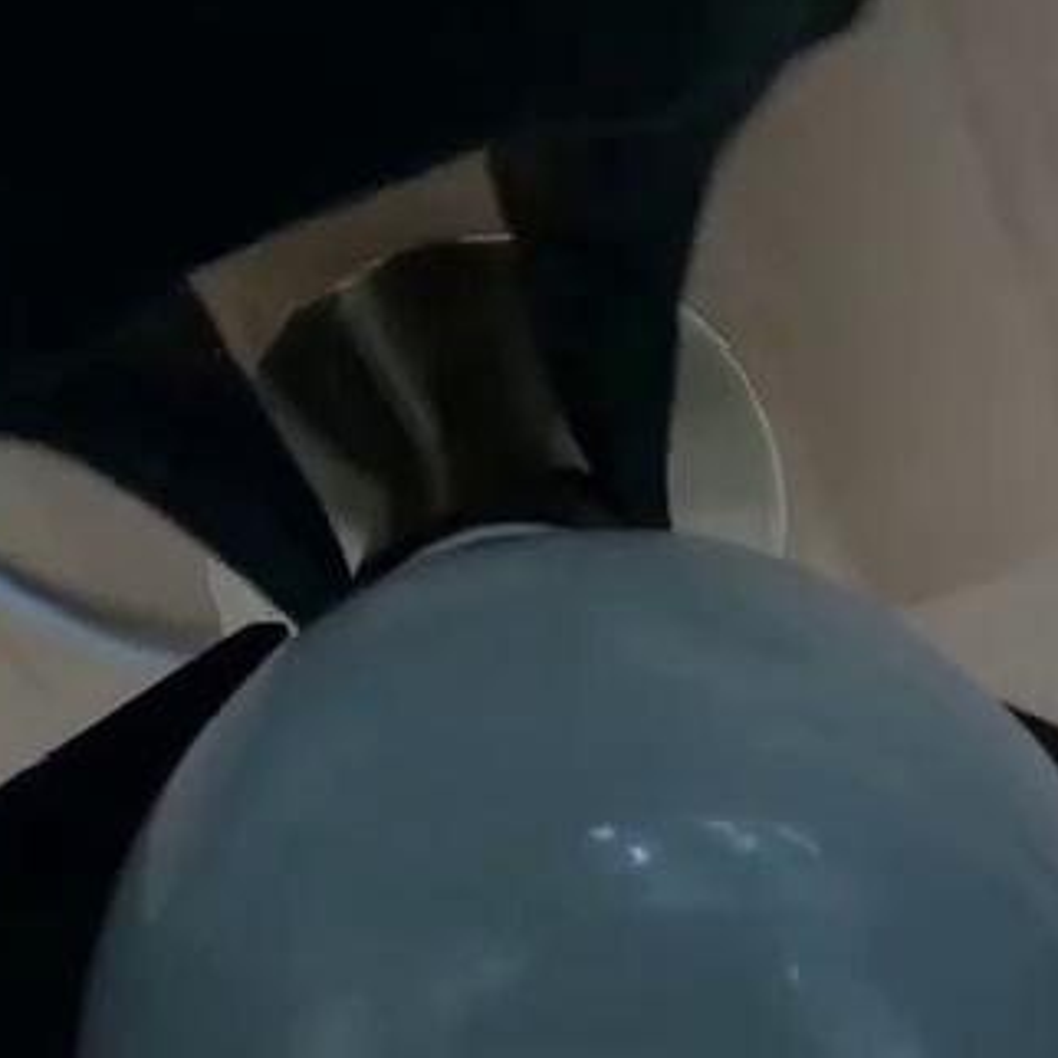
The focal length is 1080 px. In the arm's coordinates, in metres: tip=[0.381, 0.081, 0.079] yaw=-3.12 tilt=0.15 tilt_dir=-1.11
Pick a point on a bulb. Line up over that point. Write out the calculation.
Bulb: at (612, 796)
Where the gripper would land: (538, 656)
Error right in the picture ≈ 0.002 m
Error up in the picture ≈ 0.013 m (as if seen from straight overhead; perspective puts the point's pixel below the landing spot)
Picture right, in the arm's axes = (cos(yaw), sin(yaw)) = (cos(-3.12), sin(-3.12)) = (-1.000, -0.022)
Picture up, in the arm's axes = (-sin(yaw), cos(yaw)) = (0.022, -1.000)
Move = error right × picture right + error up × picture up = 0.002 × (-1.000, -0.022) + 0.013 × (0.022, -1.000) = (-0.002, -0.013) m
Target = tip + move = (0.381, 0.081) + (-0.002, -0.013) = (0.379, 0.068) m
Length of the move = √((-0.002)² + (-0.013)²) = 0.013 m
Lined up before moving (within 0.02 m)? 0.013 < 0.02, so yes
